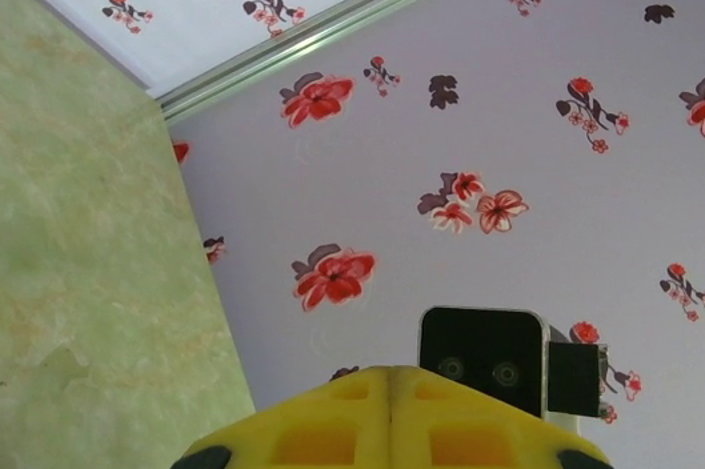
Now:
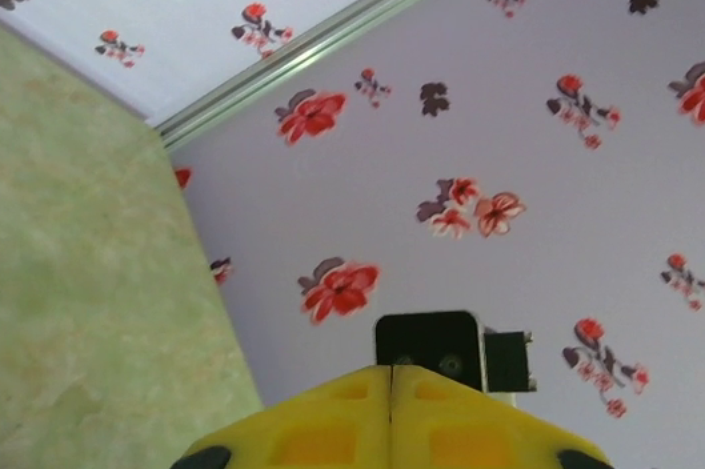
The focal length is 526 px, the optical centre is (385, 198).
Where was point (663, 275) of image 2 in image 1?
[661, 283]
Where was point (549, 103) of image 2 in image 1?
[559, 104]
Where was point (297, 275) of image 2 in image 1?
[291, 259]
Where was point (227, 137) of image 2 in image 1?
[228, 115]
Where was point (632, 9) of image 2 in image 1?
[646, 18]
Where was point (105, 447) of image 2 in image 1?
[90, 414]
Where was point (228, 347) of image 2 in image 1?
[217, 326]
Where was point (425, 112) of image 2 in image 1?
[433, 104]
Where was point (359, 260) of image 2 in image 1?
[356, 248]
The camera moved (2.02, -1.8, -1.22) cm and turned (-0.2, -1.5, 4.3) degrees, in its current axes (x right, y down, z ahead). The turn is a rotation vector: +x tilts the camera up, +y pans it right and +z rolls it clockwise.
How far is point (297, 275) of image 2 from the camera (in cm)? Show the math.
Match in image 1: (291, 259)
Lens distortion: small
Without the rotation = (291, 259) rotated by (0.2, 1.5, -4.3) degrees = (310, 263)
Disparity in x = 310 - 297 = 13 px
Pixels from centre = 310 - 385 = -75 px
Depth = (focal length * move right - pixels from centre * move ahead) / disparity = (526 * 2.02 - (-75) * (-1.22)) / 13 = (1062.52 - 91.5) / 13 = 971.02 / 13 = 74.7 cm
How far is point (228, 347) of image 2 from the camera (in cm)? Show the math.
Match in image 1: (217, 326)
Lens distortion: small
Without the rotation = (217, 326) rotated by (0.2, 1.5, -4.3) degrees = (242, 335)
Disparity in x = 242 - 228 = 14 px
Pixels from centre = 242 - 385 = -143 px
Depth = (focal length * move right - pixels from centre * move ahead) / disparity = (526 * 2.02 - (-143) * (-1.22)) / 14 = (1062.52 - 174.46) / 14 = 888.06 / 14 = 63.4 cm
